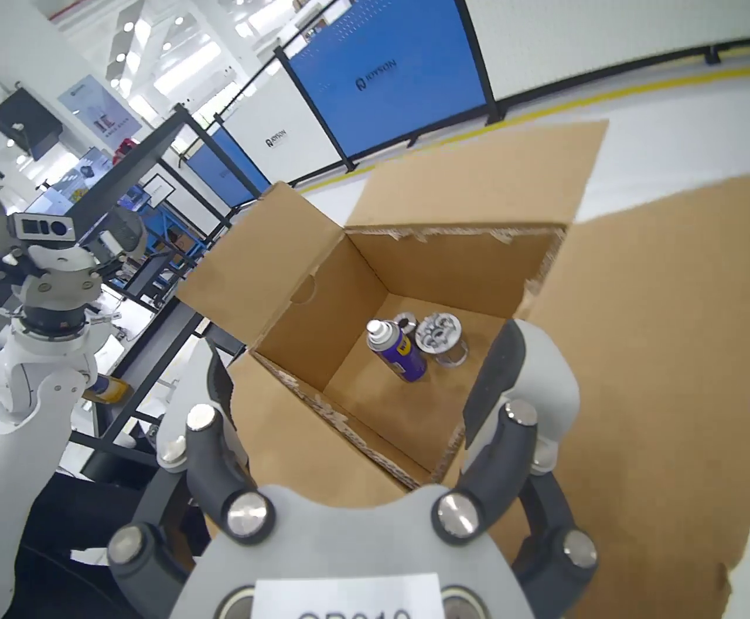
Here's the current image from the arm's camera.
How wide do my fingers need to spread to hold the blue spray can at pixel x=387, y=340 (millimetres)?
40 millimetres

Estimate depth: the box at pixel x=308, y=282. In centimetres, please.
42.3 centimetres

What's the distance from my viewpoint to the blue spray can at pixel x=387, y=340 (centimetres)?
33.5 centimetres

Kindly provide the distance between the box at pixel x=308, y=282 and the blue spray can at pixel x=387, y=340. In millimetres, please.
161 millimetres

